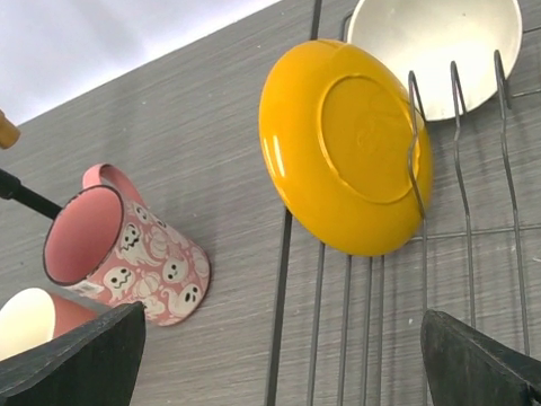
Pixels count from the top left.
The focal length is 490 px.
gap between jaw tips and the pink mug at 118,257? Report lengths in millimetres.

roughly 244 millimetres

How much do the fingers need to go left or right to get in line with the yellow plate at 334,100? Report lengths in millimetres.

right: 30 millimetres

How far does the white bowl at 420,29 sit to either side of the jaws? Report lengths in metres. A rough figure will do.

right: 0.10 metres

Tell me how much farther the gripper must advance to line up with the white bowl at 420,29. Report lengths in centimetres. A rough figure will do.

roughly 29 centimetres

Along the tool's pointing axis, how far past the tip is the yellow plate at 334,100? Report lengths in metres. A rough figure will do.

roughly 0.19 metres

